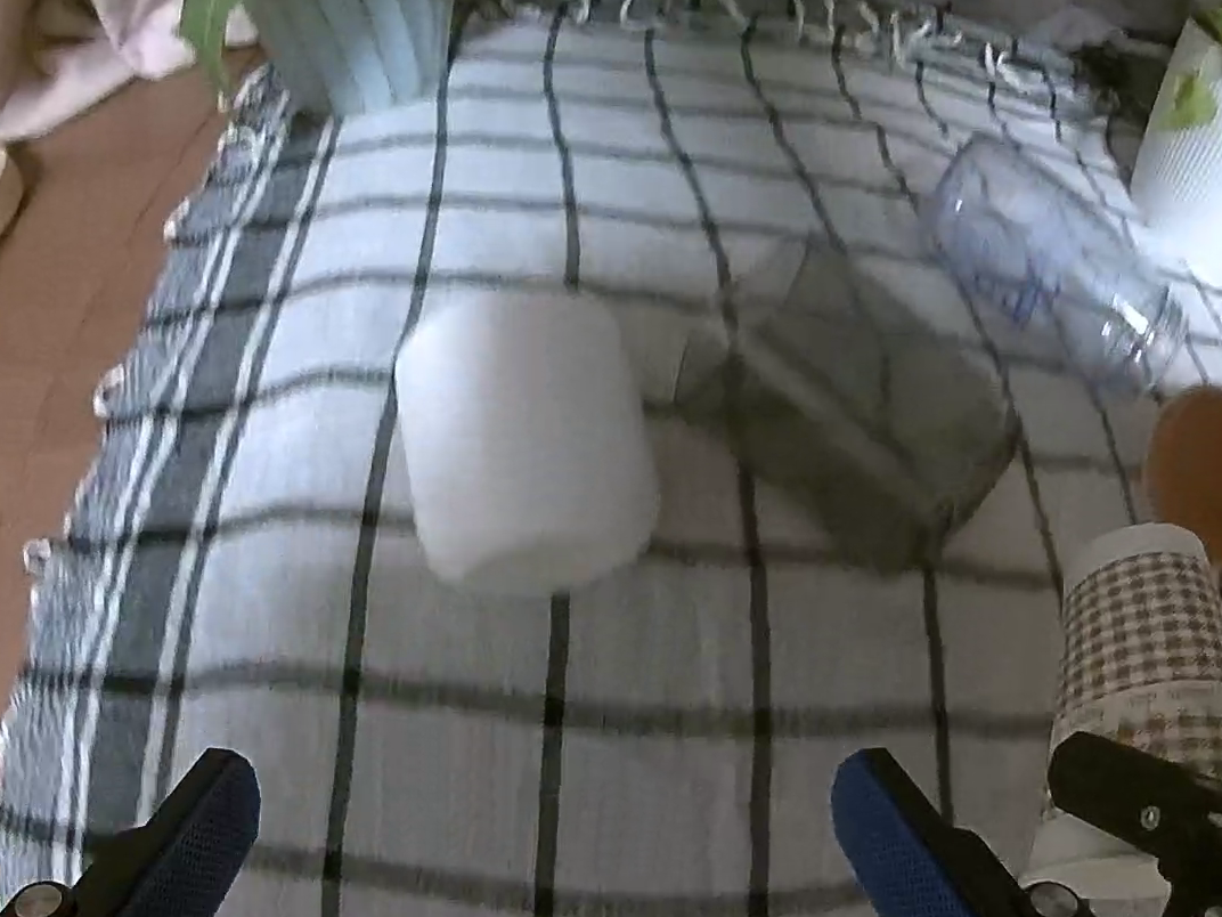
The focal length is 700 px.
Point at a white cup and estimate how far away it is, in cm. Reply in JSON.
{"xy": [524, 432], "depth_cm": 16.3}
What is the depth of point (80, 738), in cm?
18.8
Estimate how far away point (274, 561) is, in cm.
21.1
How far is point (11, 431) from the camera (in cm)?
24.6
